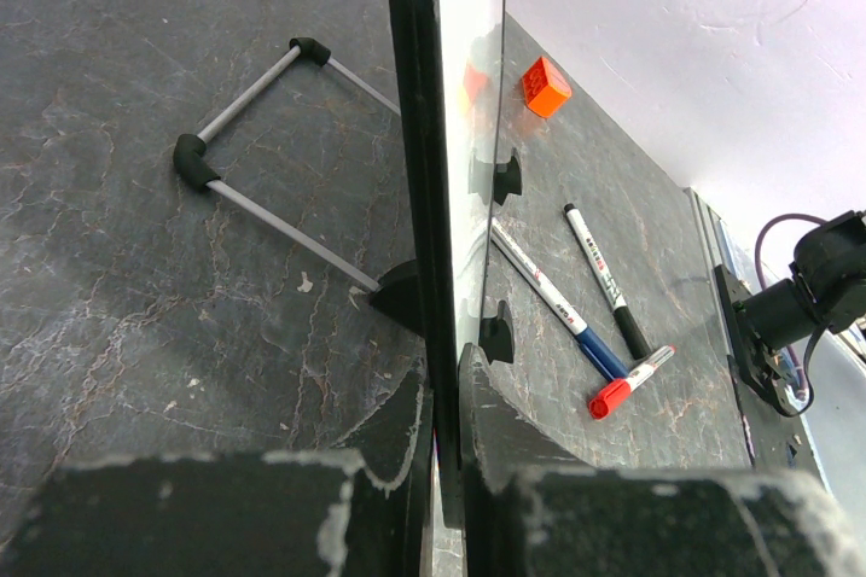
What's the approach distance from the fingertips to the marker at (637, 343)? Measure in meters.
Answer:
0.132 m along the approach axis.
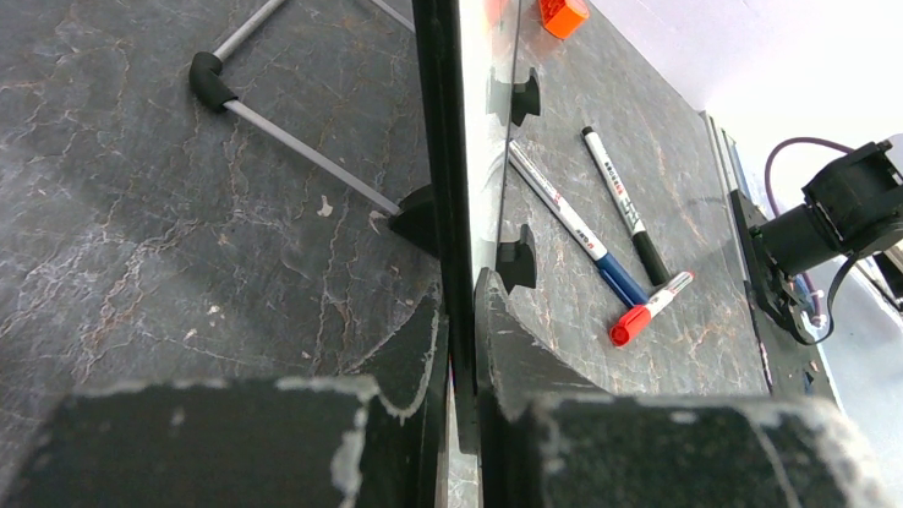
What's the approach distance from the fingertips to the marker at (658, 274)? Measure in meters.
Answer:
0.128 m along the approach axis.
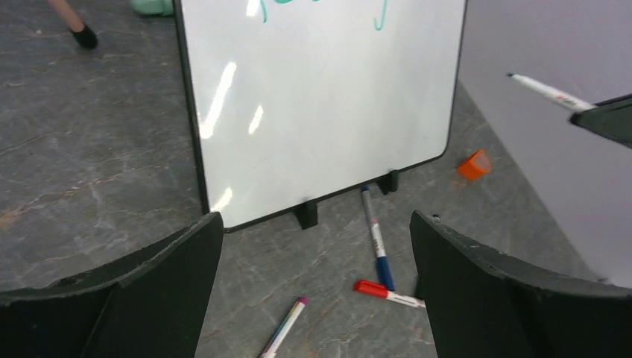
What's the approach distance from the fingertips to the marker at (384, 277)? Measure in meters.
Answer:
0.076 m along the approach axis.
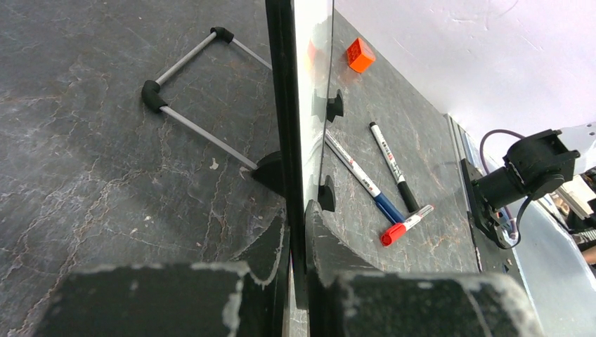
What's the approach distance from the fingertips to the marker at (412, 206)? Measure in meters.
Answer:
0.122 m along the approach axis.
